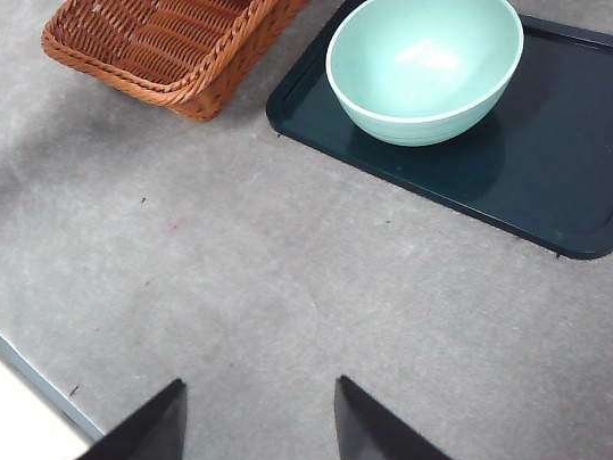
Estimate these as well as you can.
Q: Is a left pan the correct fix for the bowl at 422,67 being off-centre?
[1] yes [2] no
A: 2
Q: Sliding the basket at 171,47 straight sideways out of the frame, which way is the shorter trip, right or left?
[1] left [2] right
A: 1
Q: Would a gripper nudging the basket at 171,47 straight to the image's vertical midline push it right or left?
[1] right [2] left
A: 1
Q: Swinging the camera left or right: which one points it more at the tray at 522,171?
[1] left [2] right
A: 2
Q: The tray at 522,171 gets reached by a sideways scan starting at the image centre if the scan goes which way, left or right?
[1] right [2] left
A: 1
